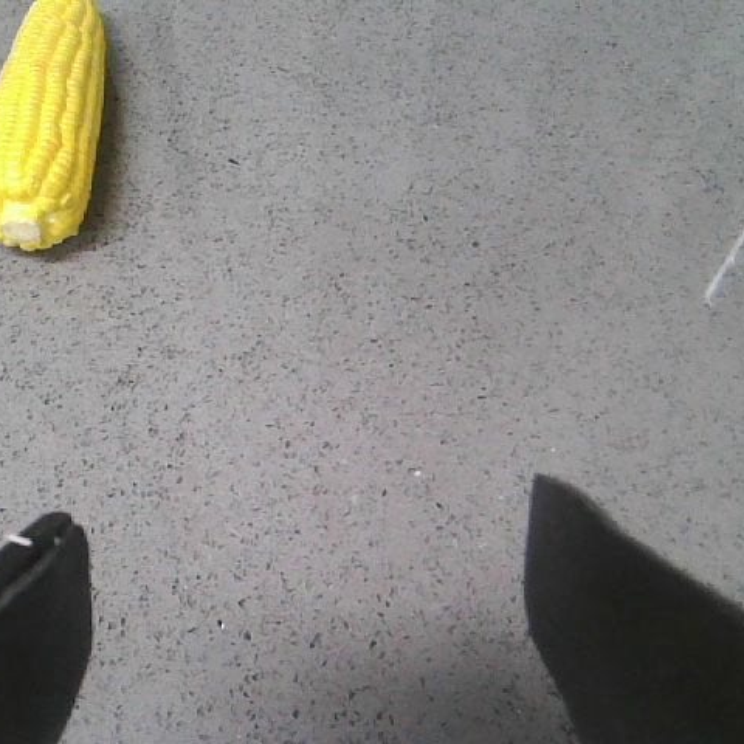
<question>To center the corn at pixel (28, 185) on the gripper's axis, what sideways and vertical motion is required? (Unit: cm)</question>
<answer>11.4 centimetres left, then 2.5 centimetres up</answer>
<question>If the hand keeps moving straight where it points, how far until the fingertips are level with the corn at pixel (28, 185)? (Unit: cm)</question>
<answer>21.9 centimetres</answer>
